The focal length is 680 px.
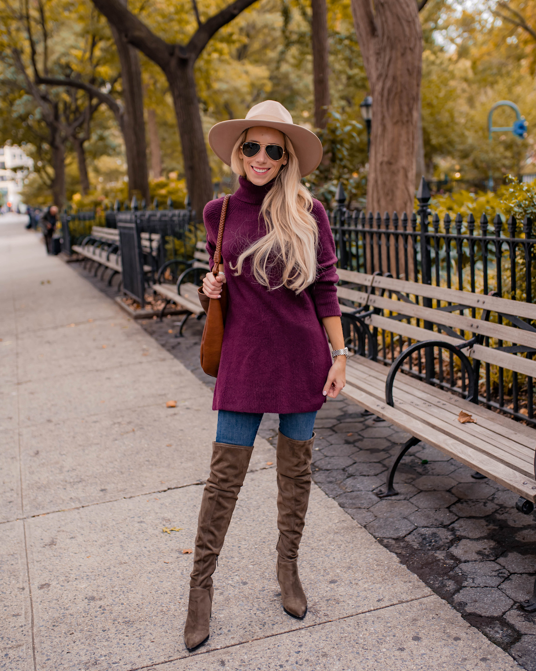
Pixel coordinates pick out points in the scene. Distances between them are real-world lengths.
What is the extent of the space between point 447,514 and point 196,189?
960cm

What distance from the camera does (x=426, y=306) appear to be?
530 centimetres

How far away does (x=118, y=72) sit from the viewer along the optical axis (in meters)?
25.3

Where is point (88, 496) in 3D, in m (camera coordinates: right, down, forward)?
(-1.03, 0.92, 3.91)

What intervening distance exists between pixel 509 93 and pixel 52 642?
3383 cm

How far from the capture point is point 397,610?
2.72 m

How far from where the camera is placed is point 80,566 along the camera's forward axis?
3.17m

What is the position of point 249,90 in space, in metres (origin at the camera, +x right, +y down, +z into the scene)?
(-0.87, -11.53, 31.88)

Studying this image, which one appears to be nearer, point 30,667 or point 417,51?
point 30,667

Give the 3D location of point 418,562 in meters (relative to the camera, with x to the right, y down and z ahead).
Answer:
(0.68, 1.02, 3.07)

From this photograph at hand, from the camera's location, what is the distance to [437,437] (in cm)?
335

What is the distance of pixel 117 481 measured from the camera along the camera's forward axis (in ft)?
13.4

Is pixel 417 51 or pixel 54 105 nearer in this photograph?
pixel 417 51

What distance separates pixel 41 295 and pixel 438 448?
10149 millimetres

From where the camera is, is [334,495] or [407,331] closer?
[334,495]

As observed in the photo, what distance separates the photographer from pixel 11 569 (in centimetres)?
319

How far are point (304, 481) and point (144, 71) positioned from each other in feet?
70.3

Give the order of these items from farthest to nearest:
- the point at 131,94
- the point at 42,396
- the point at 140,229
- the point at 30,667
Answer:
the point at 131,94 → the point at 140,229 → the point at 42,396 → the point at 30,667

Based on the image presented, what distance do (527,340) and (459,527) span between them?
1005mm

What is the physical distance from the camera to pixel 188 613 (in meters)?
2.63

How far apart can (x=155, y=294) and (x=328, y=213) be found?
408 centimetres

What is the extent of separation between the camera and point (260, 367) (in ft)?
8.36

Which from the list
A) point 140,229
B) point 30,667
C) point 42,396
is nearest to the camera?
point 30,667
